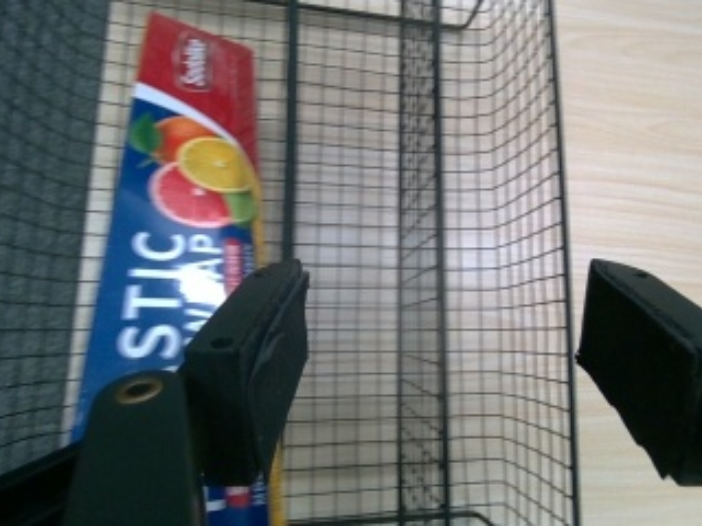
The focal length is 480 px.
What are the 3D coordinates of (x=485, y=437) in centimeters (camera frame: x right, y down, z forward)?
(9.4, 12.1, 32.2)

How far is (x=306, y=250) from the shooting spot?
1.065 feet

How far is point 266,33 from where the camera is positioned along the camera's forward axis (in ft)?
1.120

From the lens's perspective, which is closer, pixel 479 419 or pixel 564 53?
pixel 479 419

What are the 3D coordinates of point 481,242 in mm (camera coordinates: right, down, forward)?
(96, -15, 340)

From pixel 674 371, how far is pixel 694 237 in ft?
1.235

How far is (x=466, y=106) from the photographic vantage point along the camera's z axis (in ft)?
1.160

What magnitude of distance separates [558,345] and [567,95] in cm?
19.8

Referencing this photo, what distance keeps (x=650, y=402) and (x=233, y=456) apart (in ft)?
0.221

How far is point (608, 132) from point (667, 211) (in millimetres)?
81

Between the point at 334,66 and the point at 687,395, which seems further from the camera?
the point at 334,66

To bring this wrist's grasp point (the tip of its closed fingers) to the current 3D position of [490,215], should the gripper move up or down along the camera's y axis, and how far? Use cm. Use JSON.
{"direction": "up", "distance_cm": 4.2}

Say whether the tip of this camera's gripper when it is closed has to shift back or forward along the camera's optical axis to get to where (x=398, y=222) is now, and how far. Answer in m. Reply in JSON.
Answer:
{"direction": "forward", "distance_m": 0.221}

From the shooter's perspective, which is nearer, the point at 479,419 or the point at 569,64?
the point at 479,419

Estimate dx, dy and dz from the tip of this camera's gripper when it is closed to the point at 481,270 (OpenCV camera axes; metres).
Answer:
(0.074, -0.002, 0.225)

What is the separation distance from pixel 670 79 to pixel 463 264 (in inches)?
9.91

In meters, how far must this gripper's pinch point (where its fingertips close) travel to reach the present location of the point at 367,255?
0.218

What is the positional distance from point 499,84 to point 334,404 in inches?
10.50

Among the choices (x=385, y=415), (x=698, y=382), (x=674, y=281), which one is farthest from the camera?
(x=674, y=281)

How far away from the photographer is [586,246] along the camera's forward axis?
34.9cm

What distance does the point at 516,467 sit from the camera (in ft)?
1.055

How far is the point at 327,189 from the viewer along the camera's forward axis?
1.090 ft

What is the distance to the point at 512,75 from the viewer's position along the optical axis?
360 mm

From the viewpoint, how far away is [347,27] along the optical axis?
1.148 ft

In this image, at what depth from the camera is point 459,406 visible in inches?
12.76

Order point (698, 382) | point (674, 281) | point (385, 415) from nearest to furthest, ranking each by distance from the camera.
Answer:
point (698, 382), point (385, 415), point (674, 281)

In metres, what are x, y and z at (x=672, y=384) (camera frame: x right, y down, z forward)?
(0.050, 0.019, 0.069)
